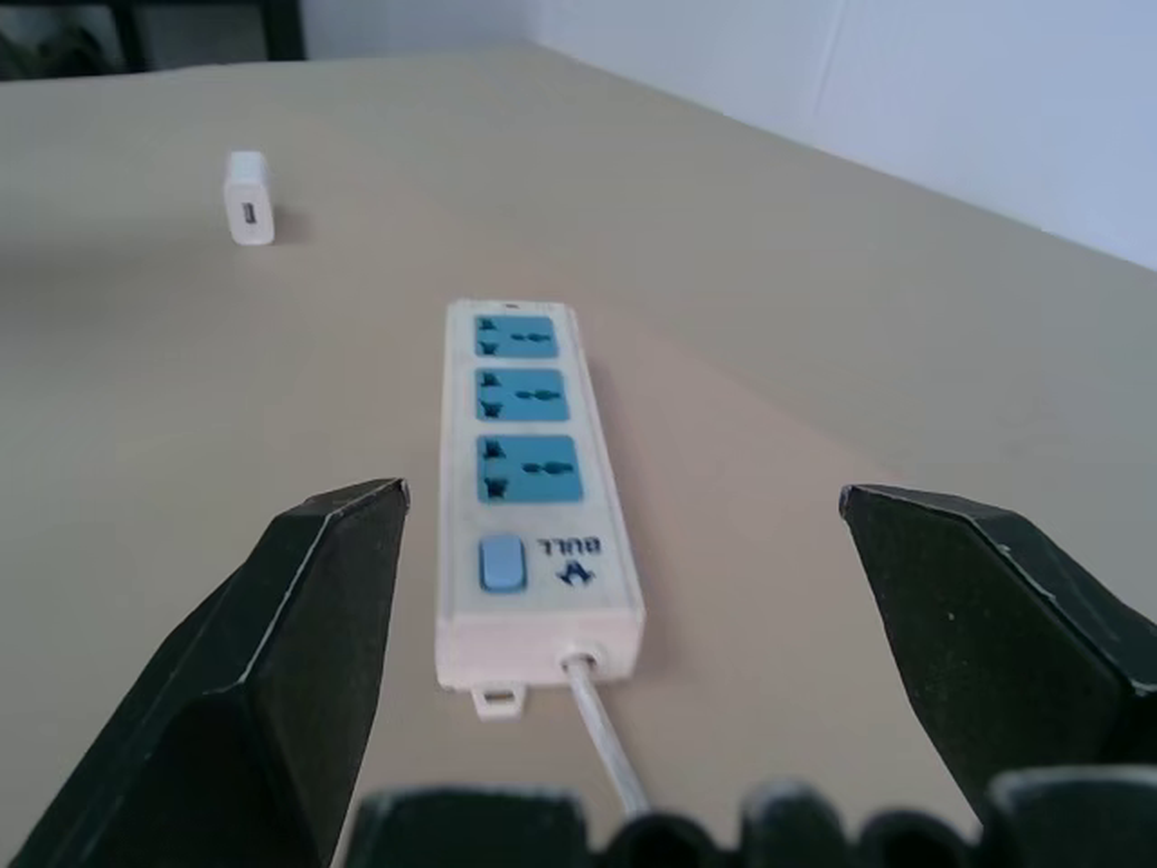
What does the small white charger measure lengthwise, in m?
0.054
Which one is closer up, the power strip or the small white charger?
power strip
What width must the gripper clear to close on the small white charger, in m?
0.025
